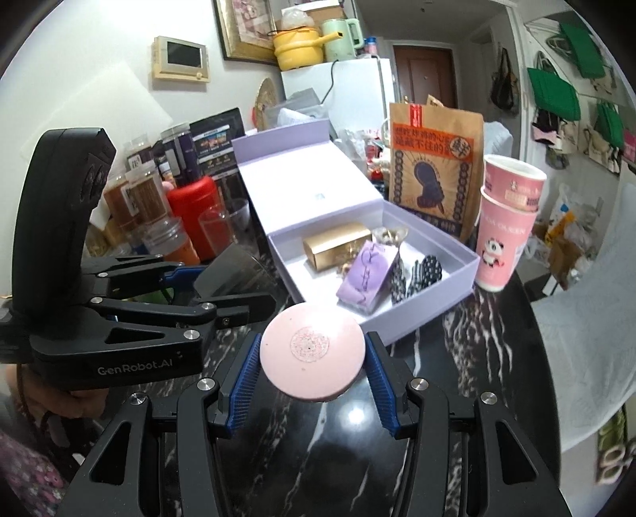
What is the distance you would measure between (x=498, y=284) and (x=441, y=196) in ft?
0.541

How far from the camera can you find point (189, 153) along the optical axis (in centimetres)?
36.3

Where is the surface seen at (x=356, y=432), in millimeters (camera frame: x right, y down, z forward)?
(40, 147, 187)

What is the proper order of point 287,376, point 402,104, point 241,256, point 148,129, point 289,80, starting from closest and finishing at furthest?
point 287,376 → point 241,256 → point 402,104 → point 148,129 → point 289,80

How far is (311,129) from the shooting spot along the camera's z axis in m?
0.482

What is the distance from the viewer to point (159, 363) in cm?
7.8

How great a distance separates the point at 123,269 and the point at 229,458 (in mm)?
193

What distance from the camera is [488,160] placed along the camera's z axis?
20.8cm

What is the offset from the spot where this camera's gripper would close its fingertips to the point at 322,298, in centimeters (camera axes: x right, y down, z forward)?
(1.2, -0.1, 20.0)

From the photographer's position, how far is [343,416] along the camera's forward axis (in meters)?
0.202

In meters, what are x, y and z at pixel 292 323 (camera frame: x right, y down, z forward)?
(-0.010, 0.025, 0.116)

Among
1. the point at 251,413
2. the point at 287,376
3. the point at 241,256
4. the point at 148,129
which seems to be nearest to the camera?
the point at 287,376

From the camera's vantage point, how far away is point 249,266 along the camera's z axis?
14.4 cm

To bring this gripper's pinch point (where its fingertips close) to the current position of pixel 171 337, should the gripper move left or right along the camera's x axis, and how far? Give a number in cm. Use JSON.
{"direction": "left", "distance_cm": 5.8}

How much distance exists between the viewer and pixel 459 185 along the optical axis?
310 mm

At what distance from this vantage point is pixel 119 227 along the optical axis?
13.32 inches

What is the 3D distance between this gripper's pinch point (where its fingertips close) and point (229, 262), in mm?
71

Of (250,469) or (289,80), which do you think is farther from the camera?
(289,80)

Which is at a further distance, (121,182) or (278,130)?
(278,130)

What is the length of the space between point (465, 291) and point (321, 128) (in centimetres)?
44.8

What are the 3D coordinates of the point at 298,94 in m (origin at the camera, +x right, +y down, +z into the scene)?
(-0.044, -0.520, 0.583)

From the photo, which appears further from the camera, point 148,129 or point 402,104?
point 148,129

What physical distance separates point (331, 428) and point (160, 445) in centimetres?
17.5

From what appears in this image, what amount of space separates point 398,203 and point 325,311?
0.355m

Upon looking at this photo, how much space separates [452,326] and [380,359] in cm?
21.9

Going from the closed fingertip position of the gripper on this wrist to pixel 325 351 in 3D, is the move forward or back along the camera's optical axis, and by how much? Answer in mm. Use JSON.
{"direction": "back", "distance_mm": 24}

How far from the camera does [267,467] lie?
168 millimetres
